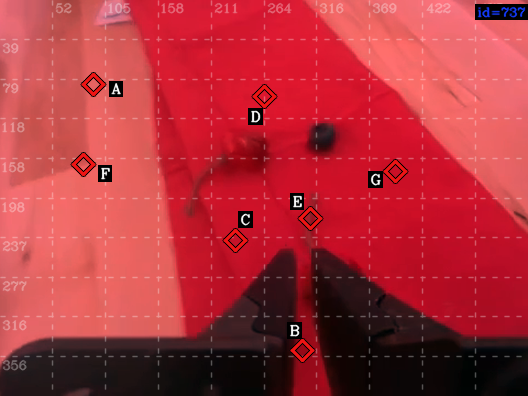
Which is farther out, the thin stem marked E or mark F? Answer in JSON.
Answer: {"answer": "mark F"}
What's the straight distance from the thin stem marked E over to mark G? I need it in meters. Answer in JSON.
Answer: {"answer_m": 0.047}
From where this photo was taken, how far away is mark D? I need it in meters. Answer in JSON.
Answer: {"answer_m": 0.206}
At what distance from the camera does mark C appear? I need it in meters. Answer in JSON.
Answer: {"answer_m": 0.156}
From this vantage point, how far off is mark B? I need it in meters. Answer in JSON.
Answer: {"answer_m": 0.126}
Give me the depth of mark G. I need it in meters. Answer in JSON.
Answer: {"answer_m": 0.167}
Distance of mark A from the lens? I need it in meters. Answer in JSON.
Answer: {"answer_m": 0.244}
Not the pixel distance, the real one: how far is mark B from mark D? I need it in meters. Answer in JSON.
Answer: {"answer_m": 0.139}
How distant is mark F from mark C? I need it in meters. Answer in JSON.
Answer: {"answer_m": 0.109}
